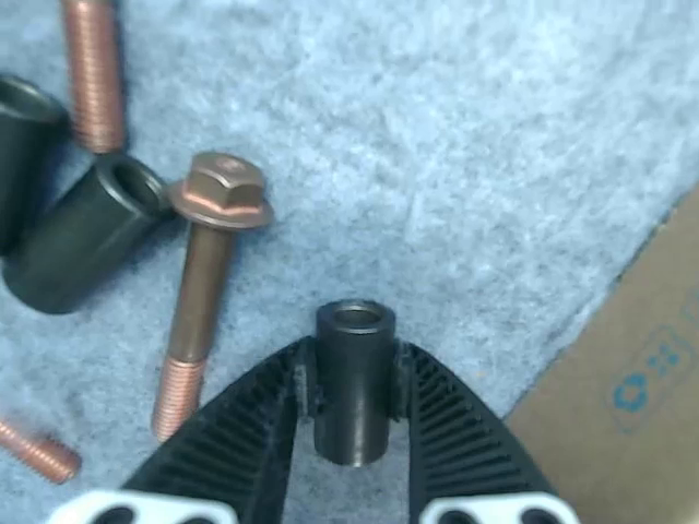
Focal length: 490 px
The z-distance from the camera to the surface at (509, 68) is 96 millimetres.
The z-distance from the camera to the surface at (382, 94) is 99 millimetres.
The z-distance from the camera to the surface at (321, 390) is 112 millimetres.
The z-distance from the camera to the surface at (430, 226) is 109 millimetres.
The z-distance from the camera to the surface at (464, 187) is 105 millimetres.
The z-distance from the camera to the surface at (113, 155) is 97 millimetres.
